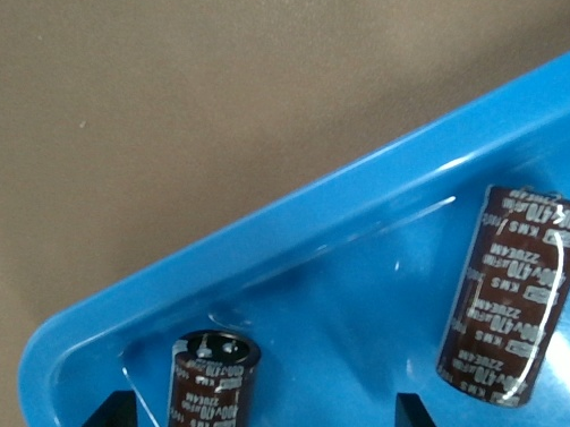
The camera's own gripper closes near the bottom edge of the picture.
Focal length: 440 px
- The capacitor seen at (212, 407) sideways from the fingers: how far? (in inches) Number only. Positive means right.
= -0.6
